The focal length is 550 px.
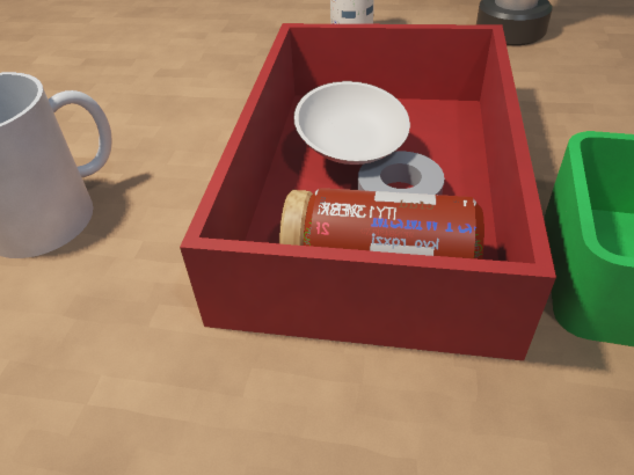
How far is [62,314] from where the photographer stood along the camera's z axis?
373 mm

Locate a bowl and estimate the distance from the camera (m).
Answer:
[351, 122], 0.470 m

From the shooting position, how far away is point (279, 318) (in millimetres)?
340

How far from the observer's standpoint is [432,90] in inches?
21.09

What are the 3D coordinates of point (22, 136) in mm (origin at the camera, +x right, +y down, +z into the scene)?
(-196, -68, 359)

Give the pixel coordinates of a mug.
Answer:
(13, 161)

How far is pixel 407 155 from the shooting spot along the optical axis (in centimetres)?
44.7

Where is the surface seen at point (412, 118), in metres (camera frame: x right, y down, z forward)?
(0.090, -0.112, 0.520)

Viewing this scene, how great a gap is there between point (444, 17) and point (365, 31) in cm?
22.9

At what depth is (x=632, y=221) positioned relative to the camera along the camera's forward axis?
1.341 ft

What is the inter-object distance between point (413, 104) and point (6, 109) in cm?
35.7

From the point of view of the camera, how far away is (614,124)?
1.649 ft

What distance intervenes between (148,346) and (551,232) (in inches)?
11.24

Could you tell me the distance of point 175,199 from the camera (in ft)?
1.492

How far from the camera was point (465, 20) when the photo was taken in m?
0.676

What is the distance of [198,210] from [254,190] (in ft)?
0.339

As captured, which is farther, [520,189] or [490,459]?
[520,189]

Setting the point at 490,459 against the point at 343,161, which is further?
the point at 343,161

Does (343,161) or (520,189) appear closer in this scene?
(520,189)
